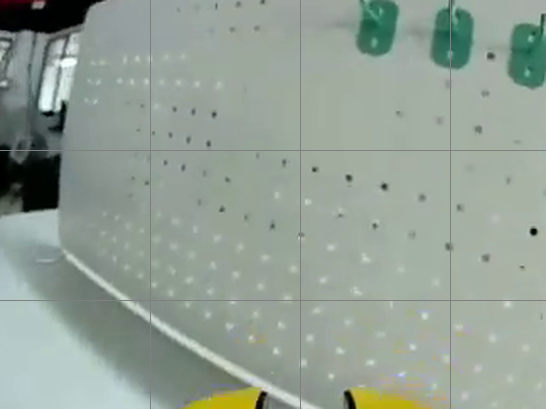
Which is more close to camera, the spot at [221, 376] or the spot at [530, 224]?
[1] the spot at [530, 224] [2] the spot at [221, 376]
1
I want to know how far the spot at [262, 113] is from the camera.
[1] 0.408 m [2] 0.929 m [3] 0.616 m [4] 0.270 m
4
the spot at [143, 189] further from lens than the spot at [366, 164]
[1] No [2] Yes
2
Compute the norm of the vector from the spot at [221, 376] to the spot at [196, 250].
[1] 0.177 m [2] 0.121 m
2
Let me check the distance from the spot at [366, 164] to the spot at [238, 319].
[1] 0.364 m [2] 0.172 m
2
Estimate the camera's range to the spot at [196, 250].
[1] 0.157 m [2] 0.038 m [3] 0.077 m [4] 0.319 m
4
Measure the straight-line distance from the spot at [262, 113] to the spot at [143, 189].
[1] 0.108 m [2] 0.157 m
2
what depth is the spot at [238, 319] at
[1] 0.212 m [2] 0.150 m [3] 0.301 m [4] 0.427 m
3
